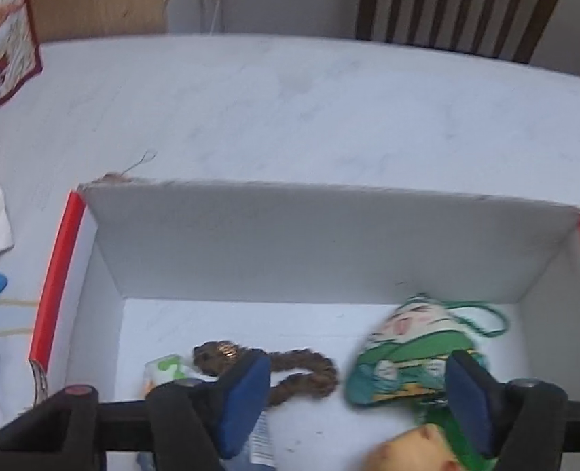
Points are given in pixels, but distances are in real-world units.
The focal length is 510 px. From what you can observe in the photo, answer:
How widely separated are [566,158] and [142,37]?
44.8 cm

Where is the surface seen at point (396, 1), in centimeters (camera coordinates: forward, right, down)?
(99.5, 21.6, -50.7)

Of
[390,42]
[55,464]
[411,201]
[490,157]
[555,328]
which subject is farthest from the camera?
[390,42]

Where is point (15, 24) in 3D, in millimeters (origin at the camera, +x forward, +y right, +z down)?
(394, -263, -194)

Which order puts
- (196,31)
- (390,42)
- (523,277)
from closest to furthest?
(523,277) → (196,31) → (390,42)

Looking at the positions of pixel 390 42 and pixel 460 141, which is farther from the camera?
pixel 390 42

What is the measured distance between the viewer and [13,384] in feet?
0.931

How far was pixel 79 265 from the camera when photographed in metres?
0.232

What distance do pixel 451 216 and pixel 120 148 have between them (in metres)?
0.278

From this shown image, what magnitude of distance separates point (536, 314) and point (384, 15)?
906 mm

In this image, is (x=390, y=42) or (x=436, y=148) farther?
(x=390, y=42)

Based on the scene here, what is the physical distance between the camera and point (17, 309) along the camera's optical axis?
1.033 ft

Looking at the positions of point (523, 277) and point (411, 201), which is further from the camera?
point (523, 277)

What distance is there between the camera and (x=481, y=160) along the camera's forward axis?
0.416 m

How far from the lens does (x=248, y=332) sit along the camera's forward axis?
0.313 metres

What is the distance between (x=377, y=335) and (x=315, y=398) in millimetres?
54

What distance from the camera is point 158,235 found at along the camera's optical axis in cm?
27.0

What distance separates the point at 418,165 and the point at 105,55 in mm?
333

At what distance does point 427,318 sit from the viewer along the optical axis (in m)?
0.268

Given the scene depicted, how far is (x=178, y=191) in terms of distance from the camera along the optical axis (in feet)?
0.803

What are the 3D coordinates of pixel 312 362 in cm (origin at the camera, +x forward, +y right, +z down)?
(29.2, 1.2, 7.5)

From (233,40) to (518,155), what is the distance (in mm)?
305

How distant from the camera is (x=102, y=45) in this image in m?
0.489
